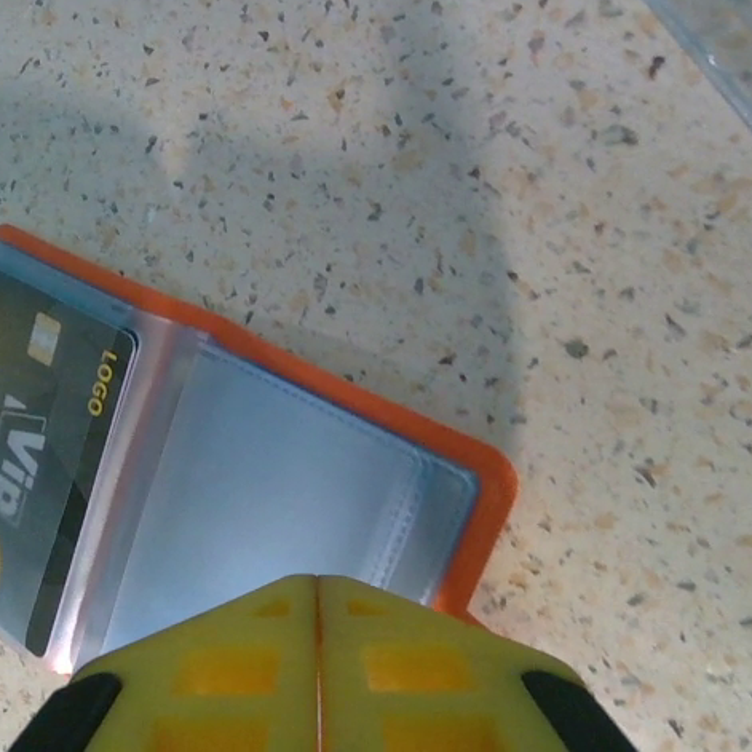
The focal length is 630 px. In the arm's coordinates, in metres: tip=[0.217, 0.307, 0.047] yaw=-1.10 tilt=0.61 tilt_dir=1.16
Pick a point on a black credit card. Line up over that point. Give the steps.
Black credit card: pixel (42, 368)
Going straight down, the gripper lands at: (375, 558)
Offset right in the picture ≈ -0.081 m
Offset up in the picture ≈ 0.037 m
Picture right, in the arm's axes = (cos(yaw), sin(yaw)) = (cos(-1.10), sin(-1.10)) = (0.454, -0.891)
Picture up, in the arm's axes = (-sin(yaw), cos(yaw)) = (0.891, 0.454)
Move = offset right × picture right + offset up × picture up = -0.081 × (0.454, -0.891) + 0.037 × (0.891, 0.454) = (-0.004, 0.089) m
Goal = tip + move = (0.217, 0.307) + (-0.004, 0.089) = (0.213, 0.396) m
Length of the move = √((-0.004)² + 0.089²) = 0.089 m
Already lined up (within 0.02 m)? 0.089 ≥ 0.02, so no
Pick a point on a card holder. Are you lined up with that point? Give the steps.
Card holder: pixel (230, 468)
Going straight down, the gripper lands at: (375, 558)
Offset right in the picture ≈ -0.032 m
Offset up in the picture ≈ 0.015 m
Picture right, in the arm's axes = (cos(yaw), sin(yaw)) = (cos(-1.10), sin(-1.10)) = (0.454, -0.891)
Picture up, in the arm's axes = (-sin(yaw), cos(yaw)) = (0.891, 0.454)
Move = offset right × picture right + offset up × picture up = -0.032 × (0.454, -0.891) + 0.015 × (0.891, 0.454) = (-0.001, 0.035) m
Goal = tip + move = (0.217, 0.307) + (-0.001, 0.035) = (0.216, 0.342) m
Length of the move = √((-0.001)² + 0.035²) = 0.035 m
Lined up (within 0.02 m)? 0.035 ≥ 0.02, so no
